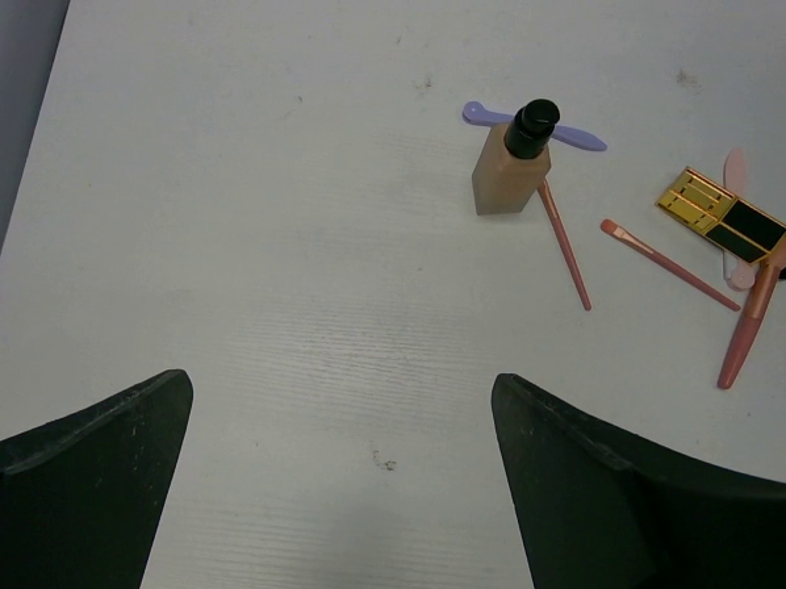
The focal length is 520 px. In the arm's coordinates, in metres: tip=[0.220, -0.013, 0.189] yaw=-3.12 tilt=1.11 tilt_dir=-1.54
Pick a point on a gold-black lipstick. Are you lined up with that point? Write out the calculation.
Gold-black lipstick: at (720, 221)
Where the gripper would land if it went straight down: (353, 417)
Gap right in the picture ≈ 0.236 m
Gap up in the picture ≈ 0.124 m
Picture right, in the arm's axes = (cos(yaw), sin(yaw)) = (cos(-3.12), sin(-3.12)) = (-1.000, -0.022)
Picture up, in the arm's axes = (-sin(yaw), cos(yaw)) = (0.022, -1.000)
Move = gap right × picture right + gap up × picture up = 0.236 × (-1.000, -0.022) + 0.124 × (0.022, -1.000) = (-0.233, -0.129) m
Goal = tip + move = (0.220, -0.013) + (-0.233, -0.129) = (-0.013, -0.142) m
Length of the move = √((-0.233)² + (-0.129)²) = 0.266 m
Lined up (within 0.02 m)? 0.266 ≥ 0.02, so no
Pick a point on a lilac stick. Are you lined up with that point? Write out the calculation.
Lilac stick: at (576, 136)
Where the gripper would land if it went straight down: (353, 417)
Gap right in the picture ≈ 0.157 m
Gap up in the picture ≈ 0.199 m
Picture right, in the arm's axes = (cos(yaw), sin(yaw)) = (cos(-3.12), sin(-3.12)) = (-1.000, -0.022)
Picture up, in the arm's axes = (-sin(yaw), cos(yaw)) = (0.022, -1.000)
Move = gap right × picture right + gap up × picture up = 0.157 × (-1.000, -0.022) + 0.199 × (0.022, -1.000) = (-0.153, -0.202) m
Goal = tip + move = (0.220, -0.013) + (-0.153, -0.202) = (0.067, -0.215) m
Length of the move = √((-0.153)² + (-0.202)²) = 0.253 m
Lined up (within 0.02 m)? 0.253 ≥ 0.02, so no
